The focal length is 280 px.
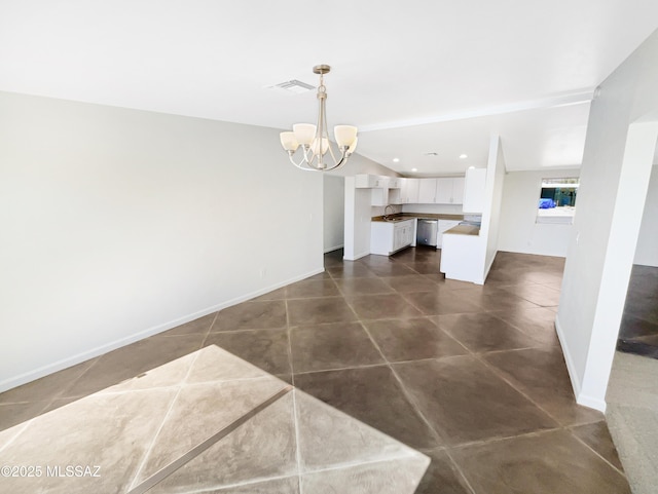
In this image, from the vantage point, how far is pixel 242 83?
7.70 feet

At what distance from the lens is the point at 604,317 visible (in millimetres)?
1966

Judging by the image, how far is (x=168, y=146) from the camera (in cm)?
303

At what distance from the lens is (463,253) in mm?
5062

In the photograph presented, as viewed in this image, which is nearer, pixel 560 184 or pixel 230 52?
pixel 230 52

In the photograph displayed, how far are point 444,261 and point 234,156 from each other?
157 inches

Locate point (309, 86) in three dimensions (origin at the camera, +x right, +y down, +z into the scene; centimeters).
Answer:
(-16, -136, 240)

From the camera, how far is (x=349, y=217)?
6.40 m

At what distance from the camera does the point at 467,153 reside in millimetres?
5457

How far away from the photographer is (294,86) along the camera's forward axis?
2387 mm

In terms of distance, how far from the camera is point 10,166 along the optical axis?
2.17 meters

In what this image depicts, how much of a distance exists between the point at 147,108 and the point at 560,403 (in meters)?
4.41

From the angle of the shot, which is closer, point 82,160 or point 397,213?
point 82,160

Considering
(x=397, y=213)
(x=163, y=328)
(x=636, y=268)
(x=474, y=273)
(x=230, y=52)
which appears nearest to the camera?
(x=230, y=52)

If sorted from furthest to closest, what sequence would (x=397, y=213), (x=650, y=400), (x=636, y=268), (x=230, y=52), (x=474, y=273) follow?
(x=397, y=213) > (x=636, y=268) > (x=474, y=273) > (x=650, y=400) > (x=230, y=52)

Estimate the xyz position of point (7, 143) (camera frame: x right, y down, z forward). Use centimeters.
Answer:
(-242, -78, 214)

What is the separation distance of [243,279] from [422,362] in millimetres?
2590

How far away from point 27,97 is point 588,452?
182 inches

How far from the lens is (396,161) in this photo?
6820mm

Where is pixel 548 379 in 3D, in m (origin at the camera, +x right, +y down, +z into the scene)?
(1.89, 1.14, 2.44)

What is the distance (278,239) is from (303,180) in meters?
1.12

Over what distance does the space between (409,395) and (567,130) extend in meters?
4.08

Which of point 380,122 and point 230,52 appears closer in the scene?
point 230,52
